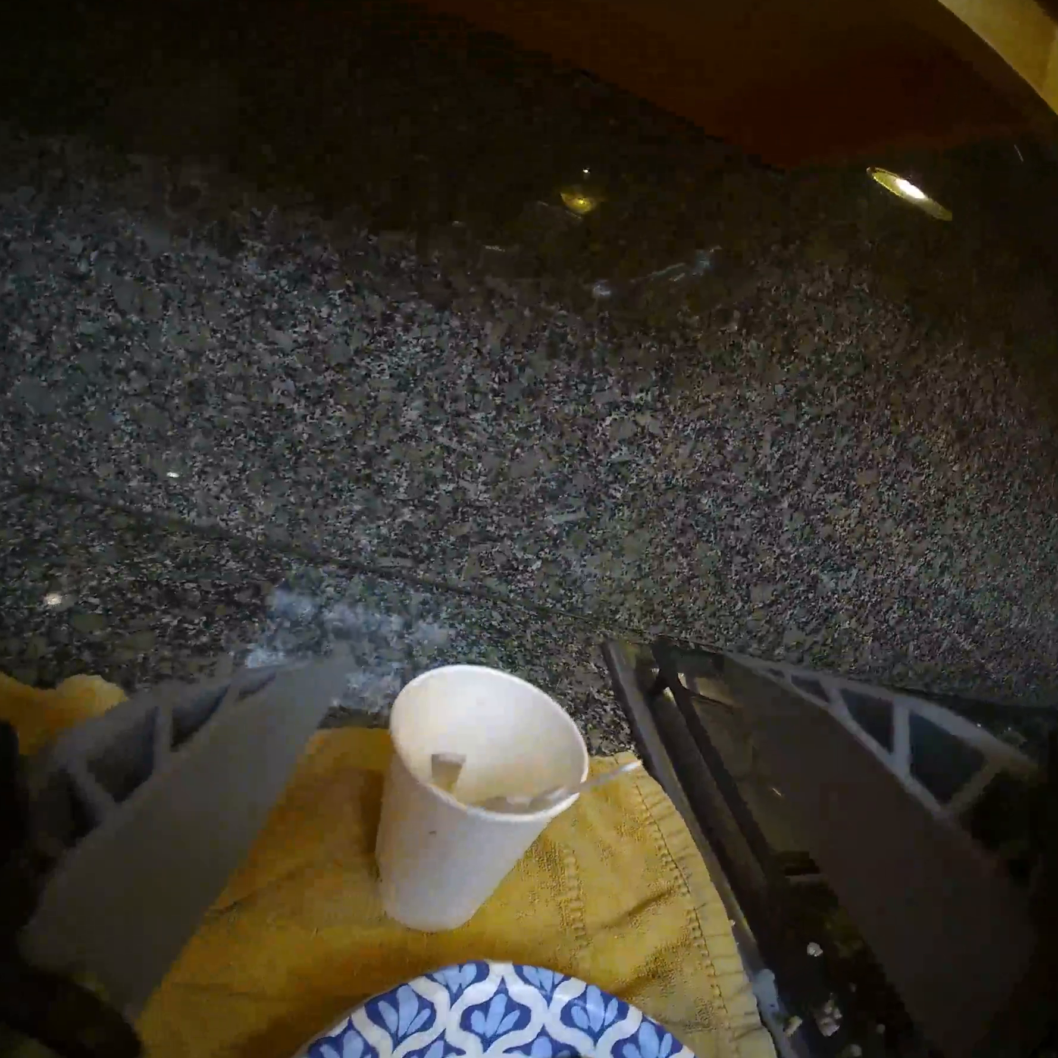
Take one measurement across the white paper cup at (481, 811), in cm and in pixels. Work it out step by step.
Real span ≈ 11.5 cm
Opposite edges: (469, 917), (497, 671)
Span in pixels = √((497 − 469)² + (917 − 671)²) = 248 px
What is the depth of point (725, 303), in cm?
49.5
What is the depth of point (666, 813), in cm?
37.2
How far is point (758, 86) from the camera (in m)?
0.331
